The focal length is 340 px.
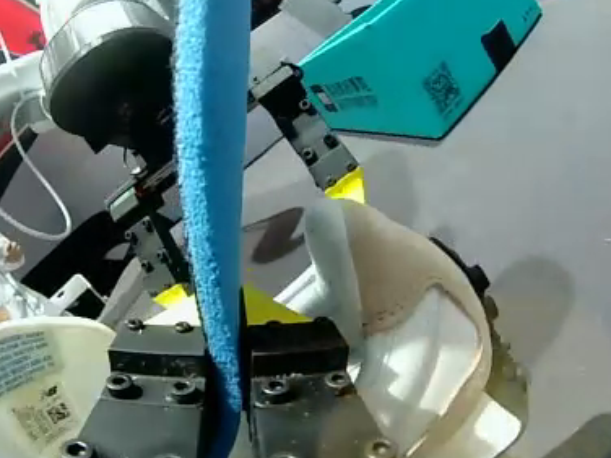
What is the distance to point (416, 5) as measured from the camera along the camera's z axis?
0.286 metres

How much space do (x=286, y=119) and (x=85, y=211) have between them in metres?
2.697

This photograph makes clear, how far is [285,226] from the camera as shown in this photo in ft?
1.447

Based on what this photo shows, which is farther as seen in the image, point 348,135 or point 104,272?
point 104,272

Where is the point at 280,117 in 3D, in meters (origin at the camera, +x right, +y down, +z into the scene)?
(-0.011, -0.053, 0.160)

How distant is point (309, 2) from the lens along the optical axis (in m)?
0.683

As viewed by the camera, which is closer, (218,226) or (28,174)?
(218,226)

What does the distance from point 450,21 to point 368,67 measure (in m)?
0.112

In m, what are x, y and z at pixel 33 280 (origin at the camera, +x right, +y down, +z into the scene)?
(-2.203, 0.547, 2.210)

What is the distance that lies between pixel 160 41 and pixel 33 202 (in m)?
2.916

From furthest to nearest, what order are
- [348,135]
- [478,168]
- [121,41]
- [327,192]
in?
[348,135]
[478,168]
[327,192]
[121,41]

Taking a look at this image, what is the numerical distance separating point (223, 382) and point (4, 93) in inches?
25.26

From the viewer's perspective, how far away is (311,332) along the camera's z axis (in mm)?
90

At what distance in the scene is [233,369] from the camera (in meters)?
0.084

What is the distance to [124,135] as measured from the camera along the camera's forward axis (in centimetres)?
15.3

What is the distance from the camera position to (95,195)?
7.437 ft

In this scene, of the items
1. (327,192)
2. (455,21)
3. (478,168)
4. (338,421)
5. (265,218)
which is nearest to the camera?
(338,421)

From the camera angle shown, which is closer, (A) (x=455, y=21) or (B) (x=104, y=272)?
(A) (x=455, y=21)

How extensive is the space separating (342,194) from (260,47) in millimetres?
2545

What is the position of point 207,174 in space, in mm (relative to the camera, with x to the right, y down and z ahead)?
(-20, -11, 67)

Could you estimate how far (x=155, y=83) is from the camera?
136 mm

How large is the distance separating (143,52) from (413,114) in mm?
300

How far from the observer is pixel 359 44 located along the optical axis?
32.1 cm
